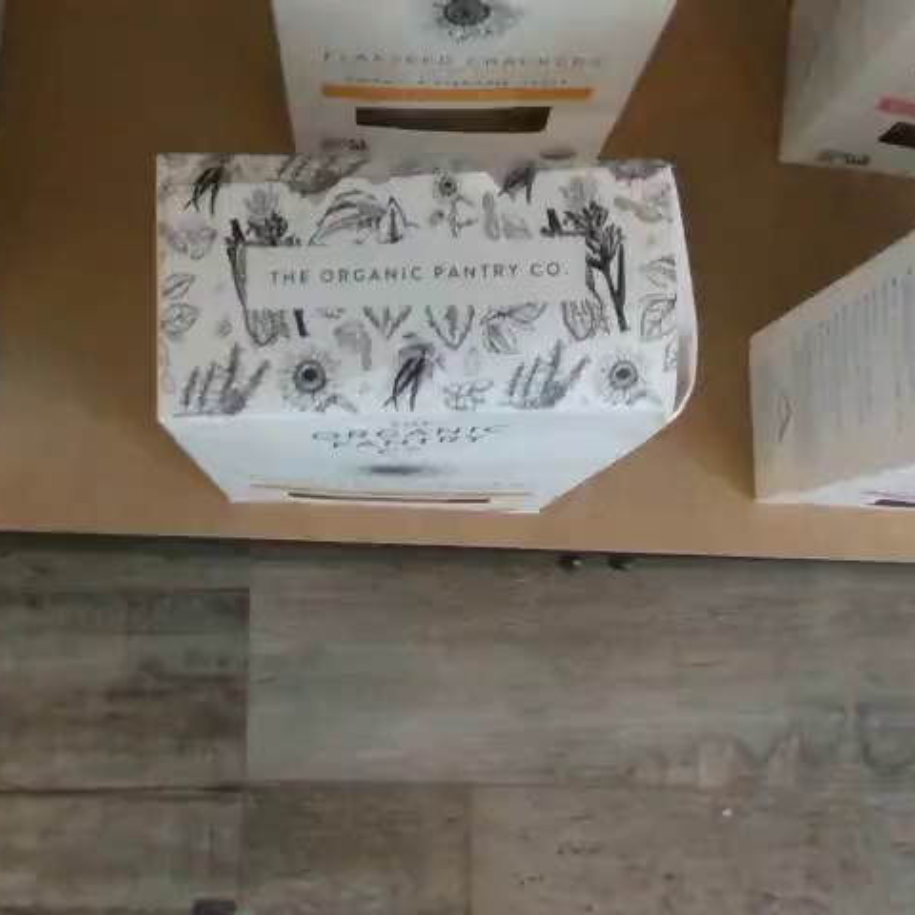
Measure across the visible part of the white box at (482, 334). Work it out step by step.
Real size ≈ 12.2 cm
Edges: (158, 327), (694, 340)
Apparent size = sqrt((694 - 158)^2 + (340 - 327)^2) = 536 px
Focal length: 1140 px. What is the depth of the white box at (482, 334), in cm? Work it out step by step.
Depth = focal length * real size / apparent size = 1140 * 12.2 / 536 = 25.9 cm
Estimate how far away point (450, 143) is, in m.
0.440
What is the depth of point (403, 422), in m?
0.272
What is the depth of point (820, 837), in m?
0.491
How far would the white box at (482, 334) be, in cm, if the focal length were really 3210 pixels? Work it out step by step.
Depth = focal length * real size / apparent size = 3210 * 12.2 / 536 = 73.1 cm
